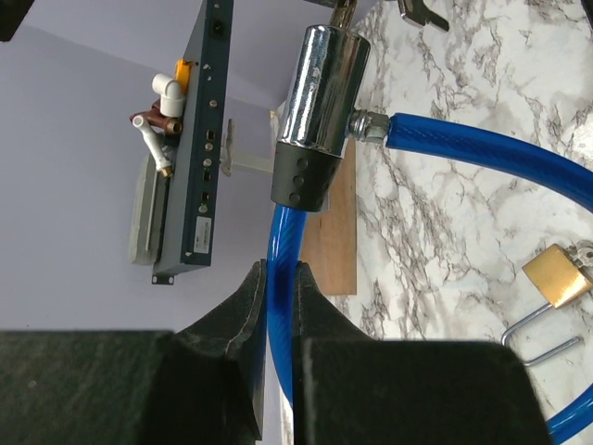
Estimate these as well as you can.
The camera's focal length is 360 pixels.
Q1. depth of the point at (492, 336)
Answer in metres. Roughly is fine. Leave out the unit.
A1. 0.45

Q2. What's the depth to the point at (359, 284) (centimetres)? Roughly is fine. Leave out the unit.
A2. 66

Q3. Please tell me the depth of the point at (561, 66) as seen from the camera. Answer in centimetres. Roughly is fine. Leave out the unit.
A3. 43

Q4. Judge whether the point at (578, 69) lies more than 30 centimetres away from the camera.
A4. yes

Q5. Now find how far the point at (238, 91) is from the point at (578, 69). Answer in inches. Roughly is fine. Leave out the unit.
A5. 31

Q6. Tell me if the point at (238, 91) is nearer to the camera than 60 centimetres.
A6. no

